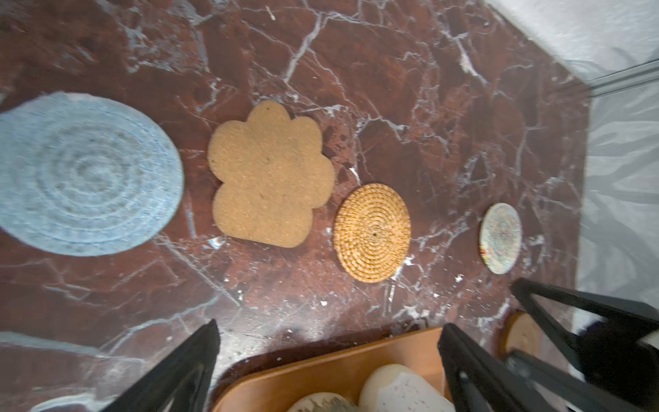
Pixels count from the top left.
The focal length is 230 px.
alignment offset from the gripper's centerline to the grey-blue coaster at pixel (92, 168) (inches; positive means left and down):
(+6.4, -1.5)
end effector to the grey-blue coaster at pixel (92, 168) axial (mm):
95
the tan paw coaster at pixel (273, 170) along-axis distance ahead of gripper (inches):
5.7
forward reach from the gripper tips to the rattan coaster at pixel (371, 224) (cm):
16.7
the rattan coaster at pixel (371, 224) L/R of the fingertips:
right
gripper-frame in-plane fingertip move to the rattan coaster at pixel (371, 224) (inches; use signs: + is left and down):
(-2.1, +1.9)
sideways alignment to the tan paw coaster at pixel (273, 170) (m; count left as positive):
+0.049
